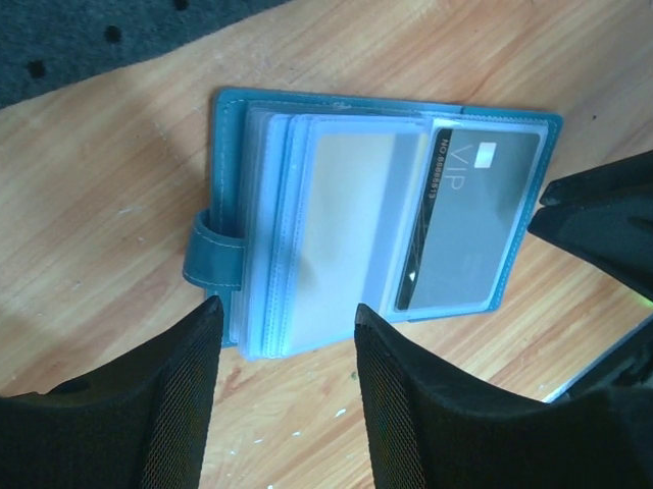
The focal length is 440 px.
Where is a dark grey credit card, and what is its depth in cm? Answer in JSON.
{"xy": [483, 160], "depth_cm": 18.7}
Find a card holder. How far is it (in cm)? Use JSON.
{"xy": [374, 191], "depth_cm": 16.4}
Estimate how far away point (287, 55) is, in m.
0.15
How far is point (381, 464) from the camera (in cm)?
10.0
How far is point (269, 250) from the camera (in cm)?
15.4
